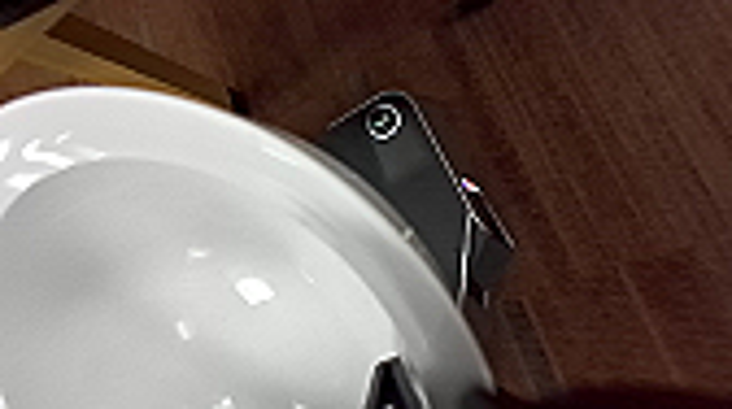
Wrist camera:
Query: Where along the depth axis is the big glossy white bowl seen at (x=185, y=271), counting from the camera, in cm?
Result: 18.4 centimeters
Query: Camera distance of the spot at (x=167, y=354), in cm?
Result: 18.1 centimeters
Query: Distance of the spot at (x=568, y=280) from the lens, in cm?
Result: 76.1 centimeters
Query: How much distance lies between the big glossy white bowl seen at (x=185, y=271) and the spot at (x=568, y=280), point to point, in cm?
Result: 75.8 centimeters
